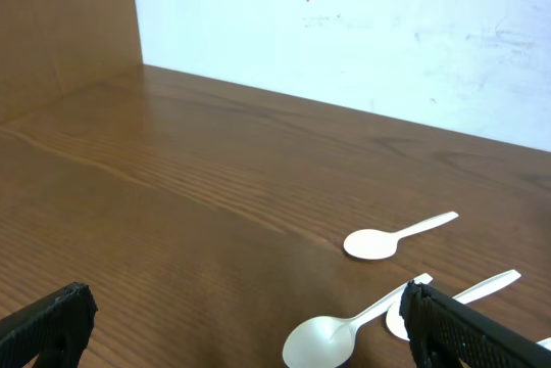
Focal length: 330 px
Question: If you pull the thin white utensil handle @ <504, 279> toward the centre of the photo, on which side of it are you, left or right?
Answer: left

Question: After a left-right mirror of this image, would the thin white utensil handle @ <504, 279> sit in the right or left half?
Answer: left

